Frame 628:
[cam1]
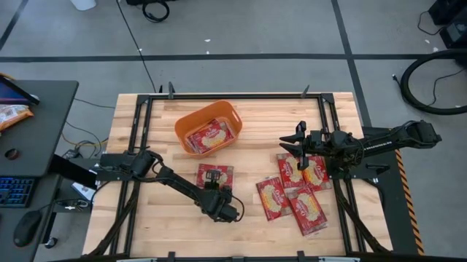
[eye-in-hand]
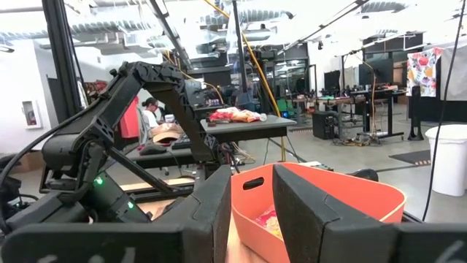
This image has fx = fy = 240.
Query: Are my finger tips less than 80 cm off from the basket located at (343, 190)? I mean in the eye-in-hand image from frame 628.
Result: Yes
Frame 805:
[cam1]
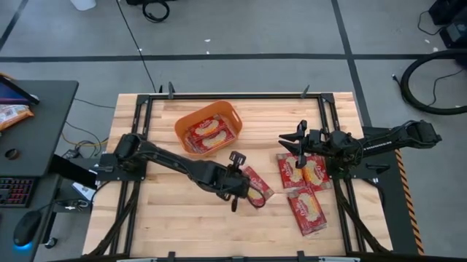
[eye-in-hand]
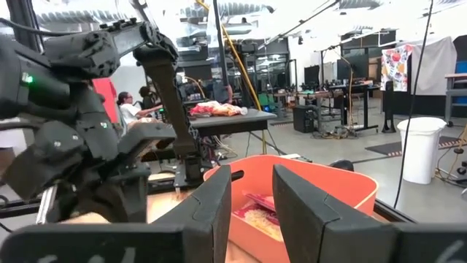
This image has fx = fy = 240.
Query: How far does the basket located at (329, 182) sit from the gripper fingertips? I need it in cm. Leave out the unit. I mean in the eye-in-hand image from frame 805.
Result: 36.9
